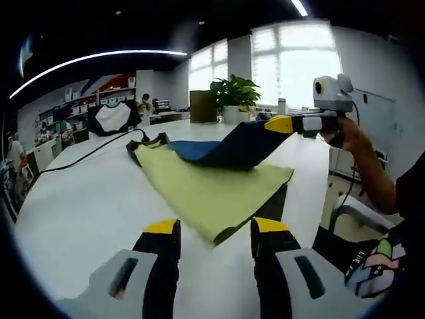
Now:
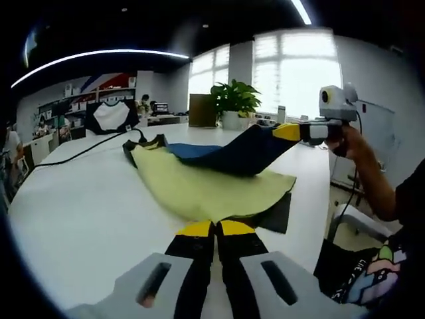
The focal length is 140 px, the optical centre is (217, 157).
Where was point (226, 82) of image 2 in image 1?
[226, 76]
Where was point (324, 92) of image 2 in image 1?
[317, 83]
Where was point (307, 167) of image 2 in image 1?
[306, 159]
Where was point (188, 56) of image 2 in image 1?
[186, 53]
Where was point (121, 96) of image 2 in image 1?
[122, 97]
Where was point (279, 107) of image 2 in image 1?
[280, 99]
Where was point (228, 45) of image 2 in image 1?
[225, 40]
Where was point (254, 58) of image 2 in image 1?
[253, 51]
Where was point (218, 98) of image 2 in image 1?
[218, 93]
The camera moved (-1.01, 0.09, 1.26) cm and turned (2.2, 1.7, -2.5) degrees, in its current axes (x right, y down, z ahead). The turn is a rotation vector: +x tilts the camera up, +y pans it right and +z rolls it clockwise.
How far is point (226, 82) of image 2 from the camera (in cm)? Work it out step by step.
Same point in image 1: (226, 76)
Lens distortion: too large to triangulate
Estimated depth ≈ 291.7 cm
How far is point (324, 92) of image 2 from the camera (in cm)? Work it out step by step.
Same point in image 1: (317, 83)
Lens distortion: too large to triangulate
Estimated depth ≈ 18.3 cm
